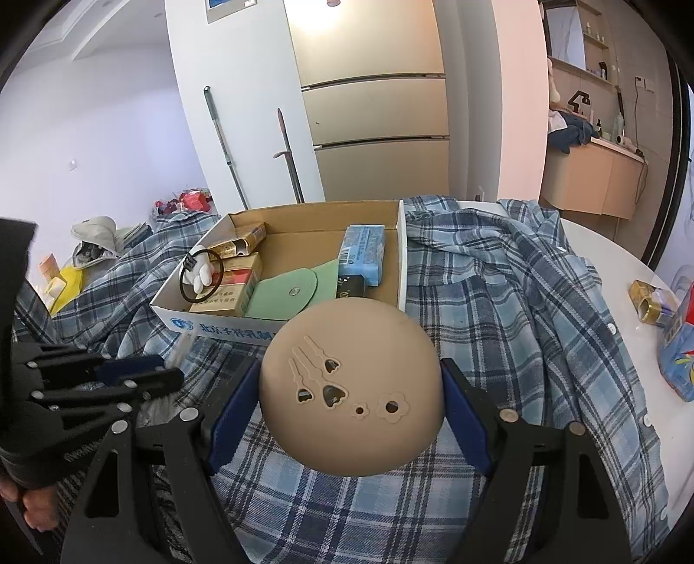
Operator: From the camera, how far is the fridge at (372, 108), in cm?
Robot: 79.5
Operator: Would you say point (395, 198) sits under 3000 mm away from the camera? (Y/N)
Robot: Y
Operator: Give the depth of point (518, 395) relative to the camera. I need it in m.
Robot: 0.146
